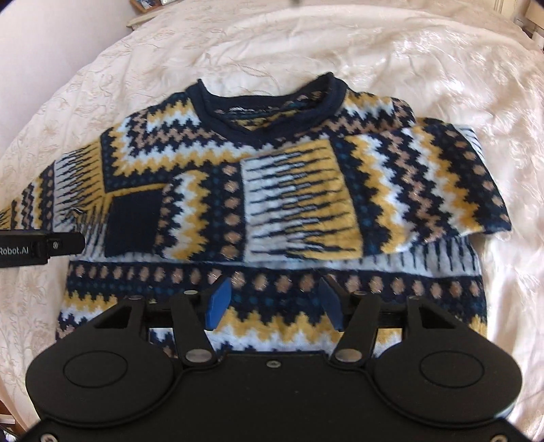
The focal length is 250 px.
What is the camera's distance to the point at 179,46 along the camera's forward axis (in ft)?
1.379

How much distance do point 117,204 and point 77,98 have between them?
1.304 ft

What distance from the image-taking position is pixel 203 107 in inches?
10.55

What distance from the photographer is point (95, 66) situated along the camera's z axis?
17.56 inches

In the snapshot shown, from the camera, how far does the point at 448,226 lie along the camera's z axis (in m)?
0.169

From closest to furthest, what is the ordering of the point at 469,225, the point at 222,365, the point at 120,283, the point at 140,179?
the point at 222,365 → the point at 469,225 → the point at 120,283 → the point at 140,179

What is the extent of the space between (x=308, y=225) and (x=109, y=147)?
0.273 m

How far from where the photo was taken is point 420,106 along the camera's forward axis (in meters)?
0.242

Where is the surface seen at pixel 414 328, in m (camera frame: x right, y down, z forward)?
(0.044, 0.032, 0.066)

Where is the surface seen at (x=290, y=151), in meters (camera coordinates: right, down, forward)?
(0.015, -0.067, 0.225)

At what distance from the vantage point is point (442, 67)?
27.6cm

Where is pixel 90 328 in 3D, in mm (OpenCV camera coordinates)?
(-56, 32, 57)

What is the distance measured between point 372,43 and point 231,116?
0.289 m

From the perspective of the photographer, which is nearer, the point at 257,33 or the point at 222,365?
the point at 222,365

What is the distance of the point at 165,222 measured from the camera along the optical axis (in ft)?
0.690

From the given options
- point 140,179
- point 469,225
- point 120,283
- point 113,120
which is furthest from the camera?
point 113,120

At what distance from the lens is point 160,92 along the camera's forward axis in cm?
30.2

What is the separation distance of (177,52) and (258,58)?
21.6 cm

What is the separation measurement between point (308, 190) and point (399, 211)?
0.253 feet

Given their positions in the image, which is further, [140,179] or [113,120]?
[113,120]

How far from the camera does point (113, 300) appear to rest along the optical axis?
18.3cm

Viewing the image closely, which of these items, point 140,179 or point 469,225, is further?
point 140,179

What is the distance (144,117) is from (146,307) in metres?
0.282
